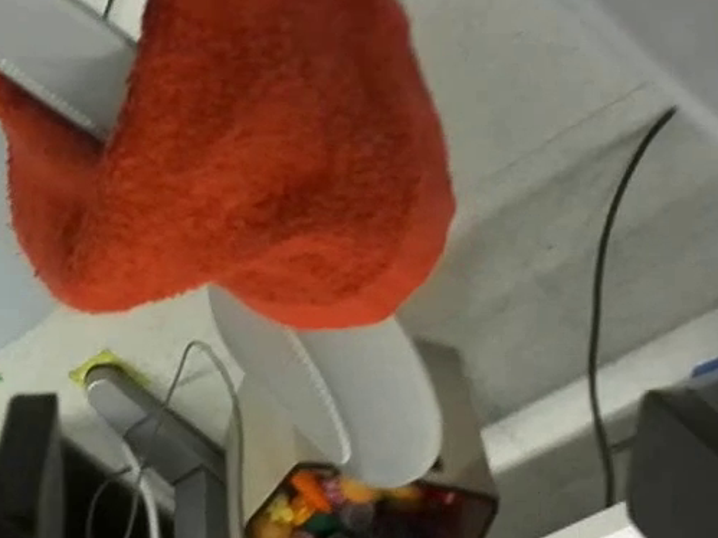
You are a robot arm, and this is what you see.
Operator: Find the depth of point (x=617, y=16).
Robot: approximately 0.6ft
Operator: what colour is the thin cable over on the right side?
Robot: the cable on the right is black.
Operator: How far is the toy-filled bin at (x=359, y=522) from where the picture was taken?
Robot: approximately 4.6ft
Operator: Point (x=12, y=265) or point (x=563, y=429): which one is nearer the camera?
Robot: point (x=12, y=265)
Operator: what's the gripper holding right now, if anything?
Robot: it looks like it's holding a fuzzy cloth.
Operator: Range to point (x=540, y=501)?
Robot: approximately 5.6ft
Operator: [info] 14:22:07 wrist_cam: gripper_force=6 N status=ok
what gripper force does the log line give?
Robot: 6 N
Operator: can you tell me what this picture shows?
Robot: a fuzzy red-orange cloth hangs near pale rounded gripper fingers, above a box of colourful items, with some cables and grey equipment around a pale surface.
